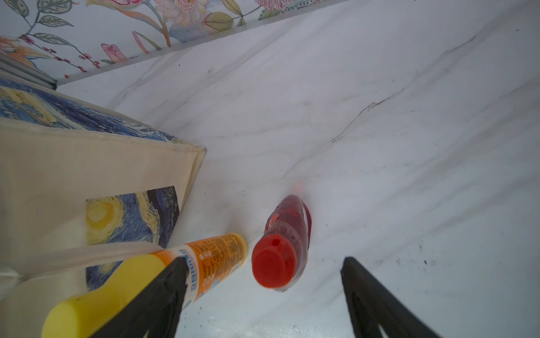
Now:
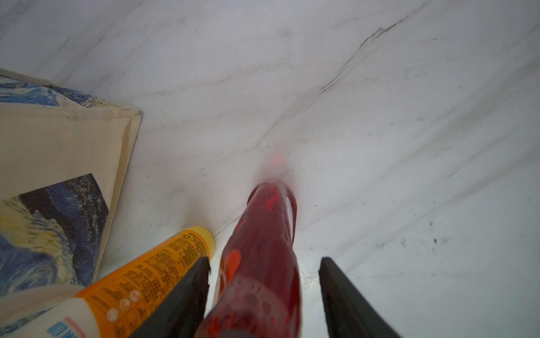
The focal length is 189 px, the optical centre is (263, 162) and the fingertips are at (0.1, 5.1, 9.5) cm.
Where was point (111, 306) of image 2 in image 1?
[200, 253]
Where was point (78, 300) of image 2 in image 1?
[186, 245]
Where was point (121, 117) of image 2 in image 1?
[193, 152]
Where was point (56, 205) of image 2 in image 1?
[158, 201]
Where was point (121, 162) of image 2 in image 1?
[189, 181]
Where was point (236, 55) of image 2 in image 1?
[273, 115]
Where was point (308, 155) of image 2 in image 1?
[322, 186]
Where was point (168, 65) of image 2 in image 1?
[227, 119]
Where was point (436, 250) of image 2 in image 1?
[426, 270]
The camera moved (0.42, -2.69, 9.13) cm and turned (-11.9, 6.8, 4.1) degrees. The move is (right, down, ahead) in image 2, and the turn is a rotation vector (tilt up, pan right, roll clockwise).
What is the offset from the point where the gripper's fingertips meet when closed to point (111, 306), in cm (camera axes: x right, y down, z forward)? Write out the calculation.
Match in image 1: (200, 253)
Lens distortion: small
Corrected for the turn = (200, 253) rotated by (11.9, -6.8, -4.1) degrees = (185, 216)
Shift in y = 216 - 306 = -90 px
Pixels from centre = 216 - 162 = 54 px
Depth = (focal length * move down - pixels from centre * move ahead) / shift = (189 * (-2.69) - 54 * 9.13) / (-90) = (-508.41 - 493.02) / (-90) = -1001.43 / (-90) = 11.1 cm
Right of the camera: about -8.9 cm
Down from the camera: about 8.0 cm
From the fingertips = (right, down, depth) - fingertips = (-8.9, 8.0, 11.1) - (0.1, 5.1, 9.5) = (-9.0, 2.9, 1.6) cm
Between the fingers? no
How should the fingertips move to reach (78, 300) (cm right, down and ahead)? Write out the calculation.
Match in image 1: (186, 245)
Lens distortion: small
Corrected for the turn = (186, 245) rotated by (11.9, -6.8, -4.1) degrees = (170, 210)
Shift in x = 170 - 78 = 92 px
Pixels from centre = 170 - 263 = -93 px
Depth = (focal length * move right - pixels from centre * move ahead) / shift = (189 * 0.42 - (-93) * 9.13) / 92 = (79.38 - (-849.09)) / 92 = 928.47 / 92 = 10.1 cm
Right of the camera: about -9.9 cm
Down from the camera: about 6.9 cm
From the fingertips = (right, down, depth) - fingertips = (-9.9, 6.9, 10.1) - (0.1, 5.1, 9.5) = (-10.0, 1.8, 0.6) cm
Between the fingers? no
